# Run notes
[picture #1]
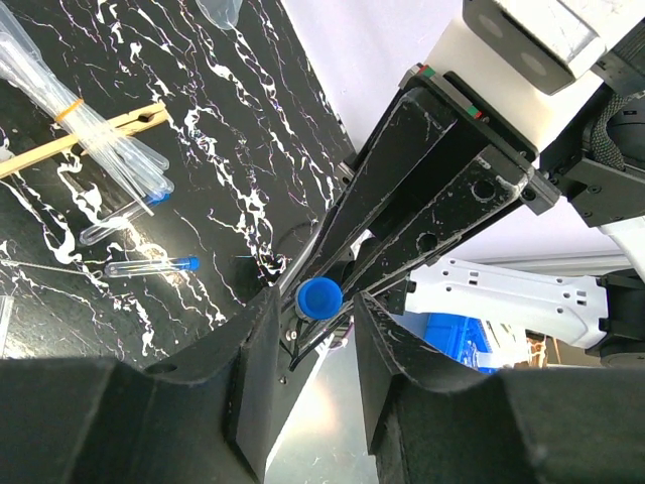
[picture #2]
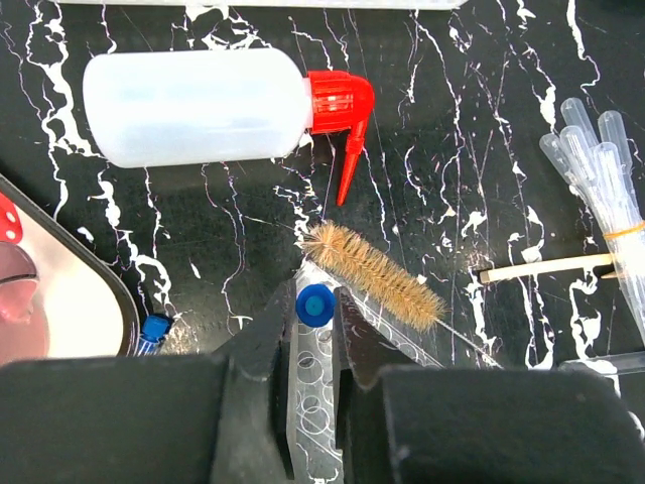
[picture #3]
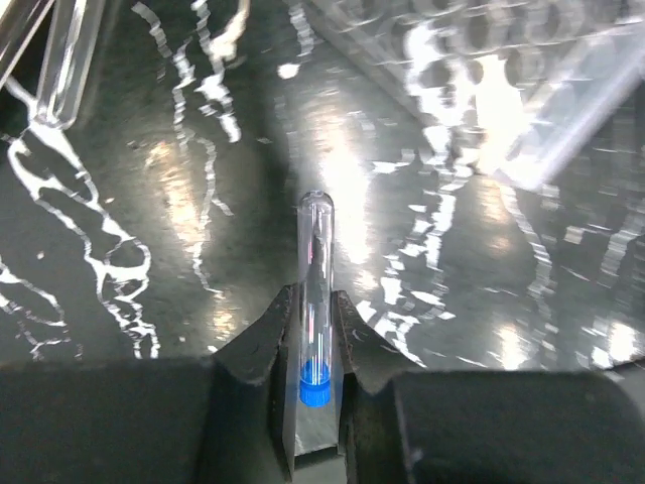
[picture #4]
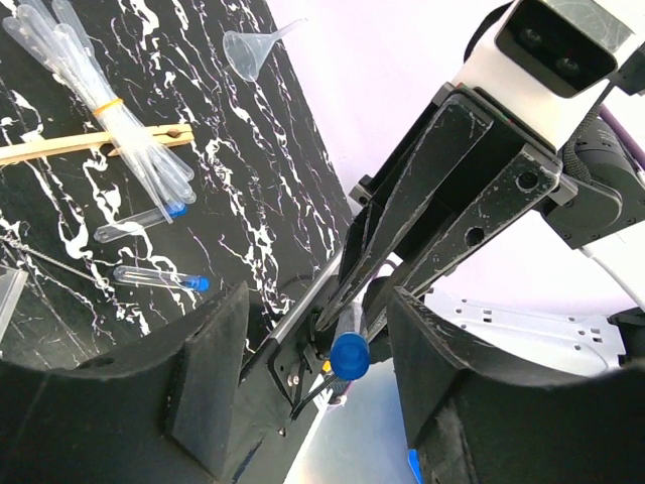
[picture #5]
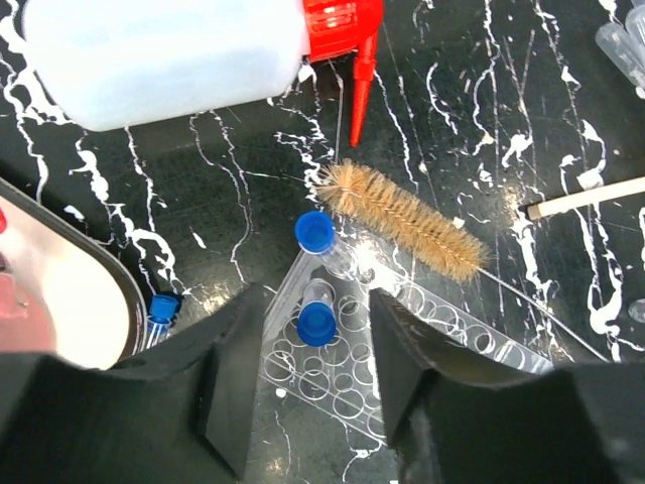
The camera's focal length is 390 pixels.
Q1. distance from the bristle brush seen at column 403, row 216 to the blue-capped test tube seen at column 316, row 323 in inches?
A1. roughly 4 in

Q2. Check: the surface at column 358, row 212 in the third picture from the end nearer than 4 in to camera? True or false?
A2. false

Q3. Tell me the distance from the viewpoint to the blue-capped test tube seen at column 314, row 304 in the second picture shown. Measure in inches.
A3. roughly 5 in

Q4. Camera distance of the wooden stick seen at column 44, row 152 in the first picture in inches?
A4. roughly 11 in

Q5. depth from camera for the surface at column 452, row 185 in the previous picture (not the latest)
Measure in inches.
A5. roughly 8 in

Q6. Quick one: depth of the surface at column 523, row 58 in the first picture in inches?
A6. roughly 5 in

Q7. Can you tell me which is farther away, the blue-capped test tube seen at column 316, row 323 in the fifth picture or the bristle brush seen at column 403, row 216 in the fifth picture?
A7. the bristle brush

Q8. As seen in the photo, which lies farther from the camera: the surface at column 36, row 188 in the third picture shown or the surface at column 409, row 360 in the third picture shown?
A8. the surface at column 36, row 188 in the third picture shown

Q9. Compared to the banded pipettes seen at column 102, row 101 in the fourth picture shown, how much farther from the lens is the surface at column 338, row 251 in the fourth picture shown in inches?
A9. roughly 13 in

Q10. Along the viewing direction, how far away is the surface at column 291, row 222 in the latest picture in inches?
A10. roughly 8 in

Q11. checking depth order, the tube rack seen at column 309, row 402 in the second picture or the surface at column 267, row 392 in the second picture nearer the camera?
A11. the surface at column 267, row 392 in the second picture

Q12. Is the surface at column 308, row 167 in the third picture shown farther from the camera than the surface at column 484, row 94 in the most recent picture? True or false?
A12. false

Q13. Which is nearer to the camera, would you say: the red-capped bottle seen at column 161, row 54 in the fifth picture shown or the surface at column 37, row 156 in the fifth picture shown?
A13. the red-capped bottle seen at column 161, row 54 in the fifth picture shown

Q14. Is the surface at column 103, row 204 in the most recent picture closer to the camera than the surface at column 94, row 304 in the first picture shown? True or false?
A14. true

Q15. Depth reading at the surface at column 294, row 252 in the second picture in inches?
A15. roughly 10 in

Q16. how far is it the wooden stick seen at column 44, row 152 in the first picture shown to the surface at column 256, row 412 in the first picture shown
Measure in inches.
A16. roughly 11 in

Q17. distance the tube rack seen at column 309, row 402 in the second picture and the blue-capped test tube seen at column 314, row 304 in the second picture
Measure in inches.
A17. roughly 5 in

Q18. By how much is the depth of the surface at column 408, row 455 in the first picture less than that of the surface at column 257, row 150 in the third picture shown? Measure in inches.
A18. 4 in

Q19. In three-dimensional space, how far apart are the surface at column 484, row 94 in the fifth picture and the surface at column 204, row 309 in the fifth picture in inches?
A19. roughly 8 in

